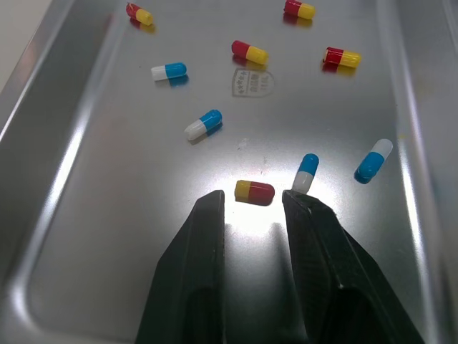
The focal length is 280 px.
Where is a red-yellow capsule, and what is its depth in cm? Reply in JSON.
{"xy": [254, 192], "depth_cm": 11.7}
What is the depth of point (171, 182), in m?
0.125
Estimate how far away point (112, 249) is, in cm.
11.1
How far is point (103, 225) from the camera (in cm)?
11.5
